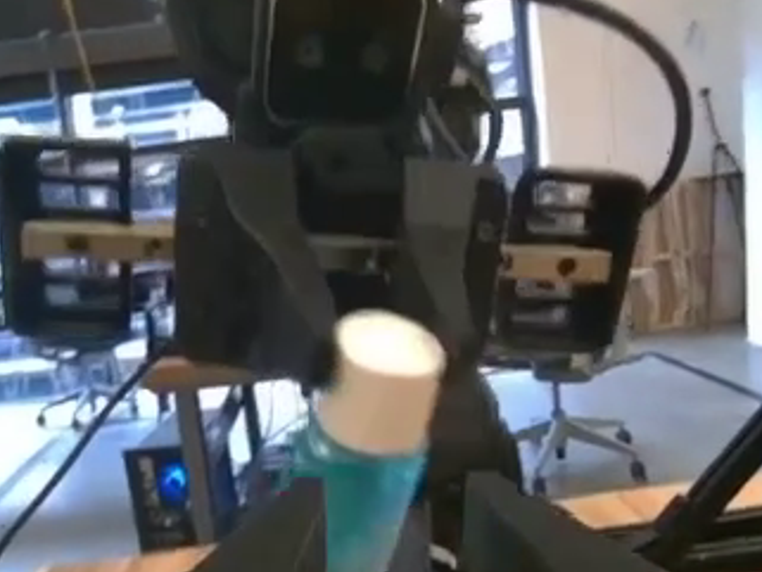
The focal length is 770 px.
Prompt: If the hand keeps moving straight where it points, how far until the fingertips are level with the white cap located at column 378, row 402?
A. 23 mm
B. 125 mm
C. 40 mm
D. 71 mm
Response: C

